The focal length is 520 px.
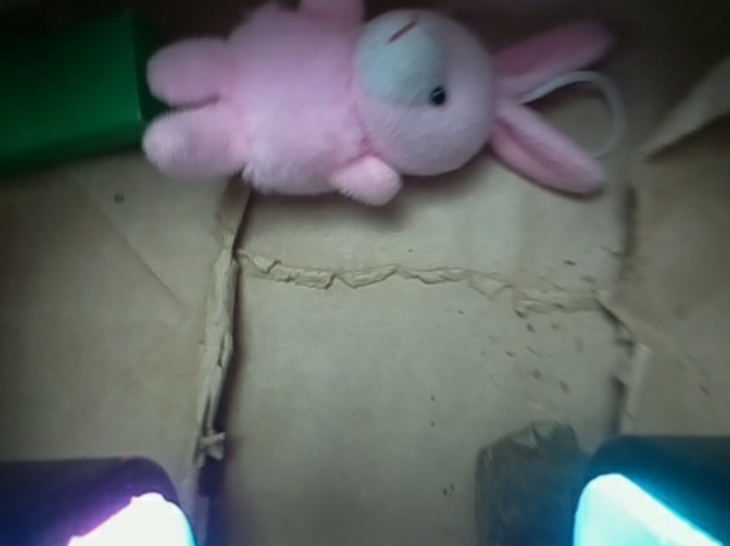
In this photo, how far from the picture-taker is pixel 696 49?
139 mm

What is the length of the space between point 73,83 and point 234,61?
0.166 ft

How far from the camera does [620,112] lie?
140 mm

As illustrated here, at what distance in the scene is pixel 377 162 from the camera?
0.401ft

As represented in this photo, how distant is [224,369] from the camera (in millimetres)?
143

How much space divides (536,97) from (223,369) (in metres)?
0.111

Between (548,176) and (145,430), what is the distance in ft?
0.438

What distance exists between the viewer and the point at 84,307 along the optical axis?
0.151 metres

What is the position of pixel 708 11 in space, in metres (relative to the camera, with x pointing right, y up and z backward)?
(0.095, 0.073, -0.137)

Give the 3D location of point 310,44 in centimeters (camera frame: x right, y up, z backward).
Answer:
(-1.2, 5.0, -11.4)

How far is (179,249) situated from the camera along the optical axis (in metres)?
0.150

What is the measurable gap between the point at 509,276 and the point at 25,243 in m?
0.144

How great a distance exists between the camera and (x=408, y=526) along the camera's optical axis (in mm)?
135

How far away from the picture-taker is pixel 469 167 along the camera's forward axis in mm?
147

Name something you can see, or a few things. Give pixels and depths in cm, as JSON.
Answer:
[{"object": "pink plush bunny", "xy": [361, 92], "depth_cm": 11.1}, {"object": "green block", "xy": [50, 83], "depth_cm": 13.4}, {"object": "rock", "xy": [528, 495], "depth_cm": 13.0}]
